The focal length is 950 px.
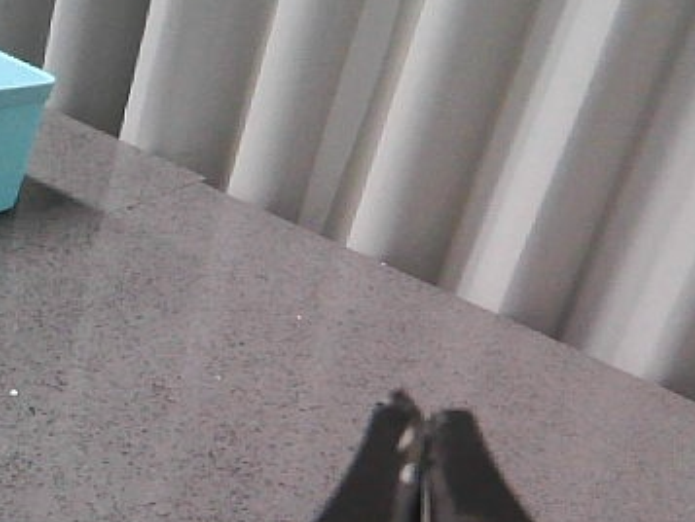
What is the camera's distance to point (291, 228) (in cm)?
83.3

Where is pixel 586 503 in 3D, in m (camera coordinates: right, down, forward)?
(0.145, 0.146, 0.575)

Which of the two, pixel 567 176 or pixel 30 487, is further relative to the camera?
pixel 567 176

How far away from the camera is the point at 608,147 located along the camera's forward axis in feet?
2.421

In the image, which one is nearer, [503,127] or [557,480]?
[557,480]

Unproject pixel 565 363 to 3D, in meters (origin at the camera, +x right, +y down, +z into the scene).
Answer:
(0.171, 0.080, 0.739)

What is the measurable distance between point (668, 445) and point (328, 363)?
249 mm

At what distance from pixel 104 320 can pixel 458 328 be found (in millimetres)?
271

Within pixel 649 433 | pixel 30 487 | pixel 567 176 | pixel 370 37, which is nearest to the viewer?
pixel 30 487

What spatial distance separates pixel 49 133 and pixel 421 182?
13.34 inches

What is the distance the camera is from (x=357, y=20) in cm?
80.2

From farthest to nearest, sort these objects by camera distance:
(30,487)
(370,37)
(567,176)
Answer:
(370,37) > (567,176) > (30,487)

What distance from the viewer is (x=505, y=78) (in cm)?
77.0

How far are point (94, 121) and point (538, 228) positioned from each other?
0.453 metres

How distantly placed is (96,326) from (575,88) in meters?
0.385

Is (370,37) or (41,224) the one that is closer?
(41,224)

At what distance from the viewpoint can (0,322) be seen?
584 millimetres

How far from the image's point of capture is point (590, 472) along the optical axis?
23.95 inches

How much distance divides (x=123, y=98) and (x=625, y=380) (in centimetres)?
54.0

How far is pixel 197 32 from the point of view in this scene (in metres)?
0.848

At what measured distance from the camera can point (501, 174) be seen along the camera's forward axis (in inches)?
30.89

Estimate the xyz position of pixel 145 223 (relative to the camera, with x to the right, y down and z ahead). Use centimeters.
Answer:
(-15.7, -3.0, 76.0)

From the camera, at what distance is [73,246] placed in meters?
0.694
